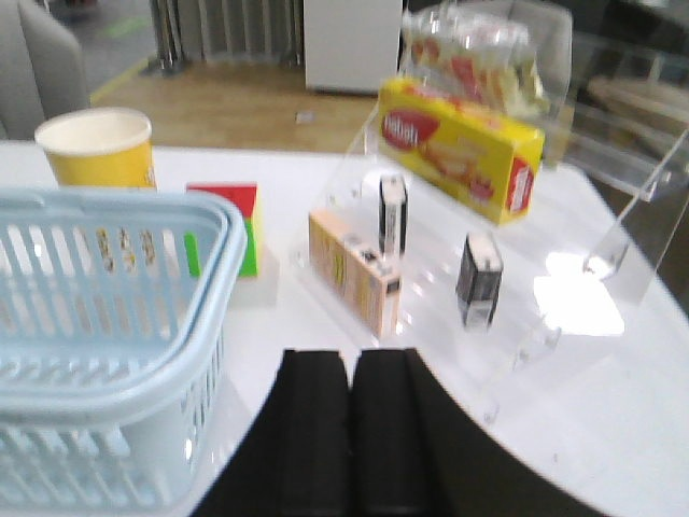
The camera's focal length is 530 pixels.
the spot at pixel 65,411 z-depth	27cm
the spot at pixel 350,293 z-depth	59cm
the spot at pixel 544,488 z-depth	7cm
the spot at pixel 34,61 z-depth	158cm
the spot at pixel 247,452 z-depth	8cm
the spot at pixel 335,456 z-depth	8cm
